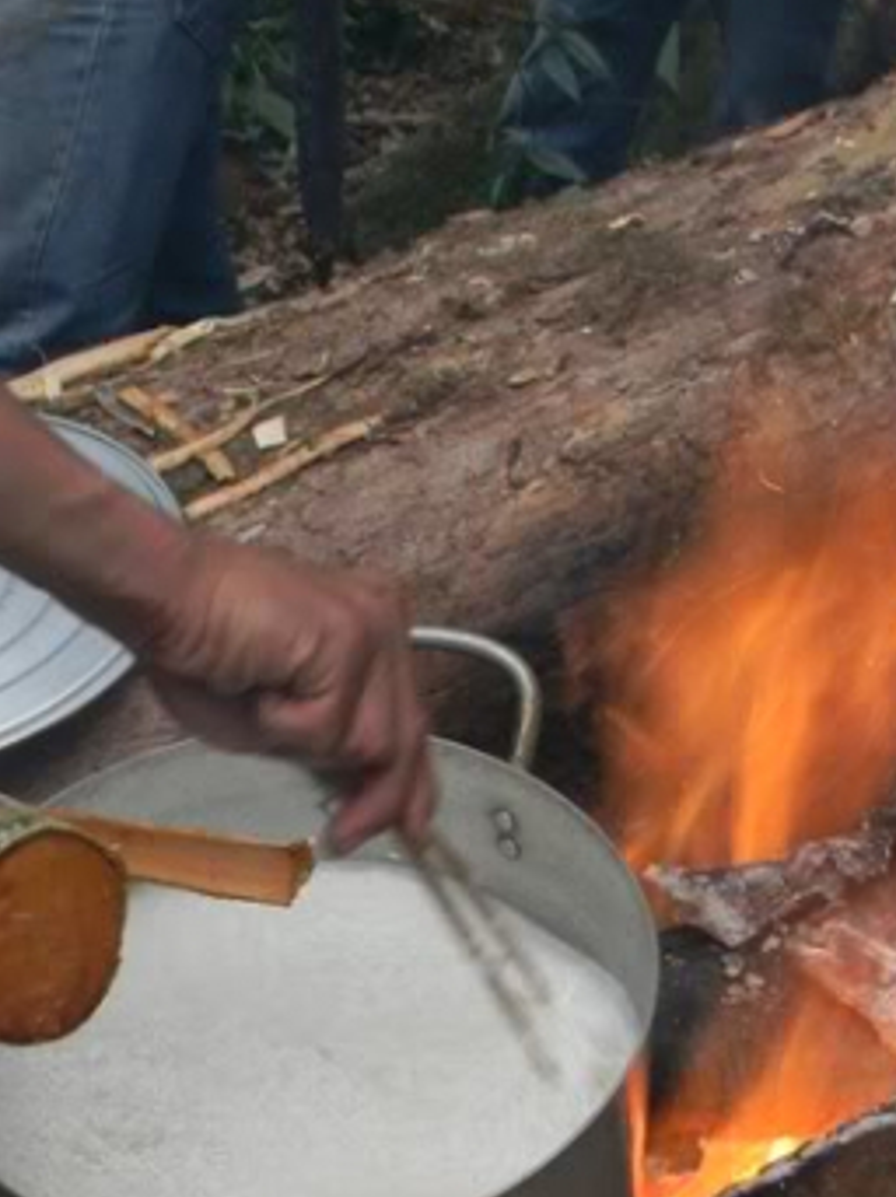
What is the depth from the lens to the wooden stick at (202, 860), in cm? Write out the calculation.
Edges: (60, 820), (314, 852)
True span parallel to the image plane ≈ 23.1 cm
Span in the image = √((314 - 60)² + (852 - 820)²) = 256 px
Focal length ≈ 2010 px
Depth = focal length · true span / span in the image = 2010 · 23.1 / 256 = 181.4 cm
